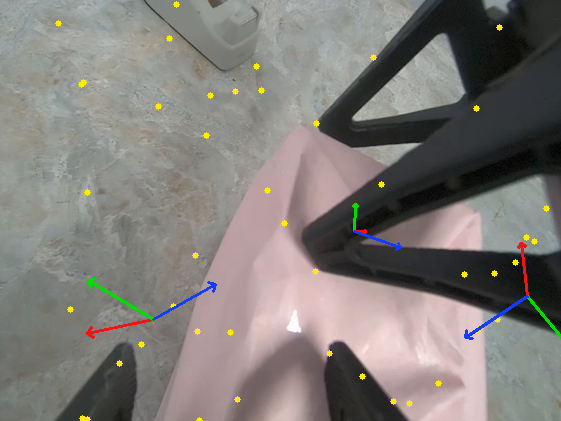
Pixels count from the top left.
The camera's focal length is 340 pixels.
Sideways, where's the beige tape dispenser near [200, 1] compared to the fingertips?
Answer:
Left: 2.6 cm
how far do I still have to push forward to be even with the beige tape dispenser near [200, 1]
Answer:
26.6 cm
